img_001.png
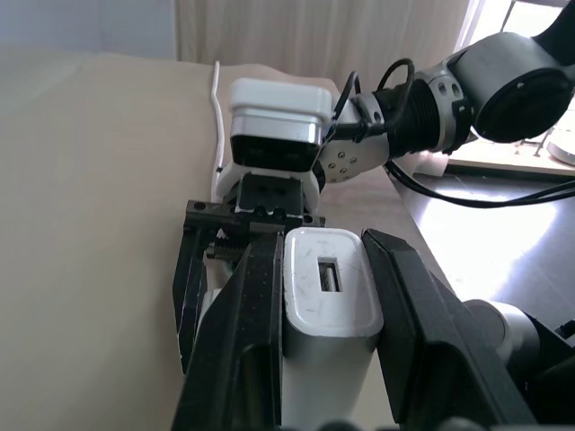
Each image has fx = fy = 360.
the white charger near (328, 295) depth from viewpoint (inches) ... 3
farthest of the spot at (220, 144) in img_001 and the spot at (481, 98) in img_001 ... spot at (220, 144) in img_001
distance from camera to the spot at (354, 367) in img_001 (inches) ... 3
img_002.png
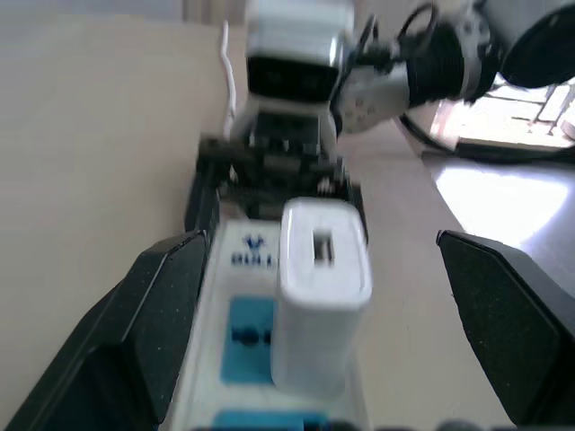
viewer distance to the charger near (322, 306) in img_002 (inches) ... 4
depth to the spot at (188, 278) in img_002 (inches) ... 3
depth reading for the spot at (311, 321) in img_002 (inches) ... 4
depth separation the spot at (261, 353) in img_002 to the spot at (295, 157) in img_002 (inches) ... 2
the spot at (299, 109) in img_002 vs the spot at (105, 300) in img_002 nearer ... spot at (105, 300) in img_002
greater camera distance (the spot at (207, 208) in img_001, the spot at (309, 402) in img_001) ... spot at (207, 208) in img_001
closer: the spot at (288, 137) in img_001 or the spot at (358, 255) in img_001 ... spot at (358, 255) in img_001
